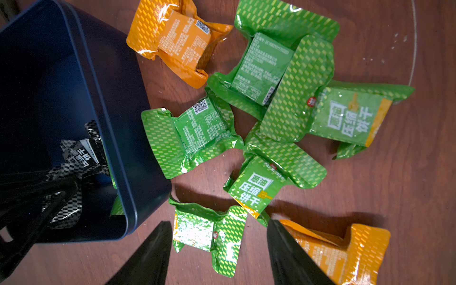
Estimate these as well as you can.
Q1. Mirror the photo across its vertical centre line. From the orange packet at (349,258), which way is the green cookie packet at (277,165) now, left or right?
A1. right

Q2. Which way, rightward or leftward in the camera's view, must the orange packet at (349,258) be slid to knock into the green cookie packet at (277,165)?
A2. leftward

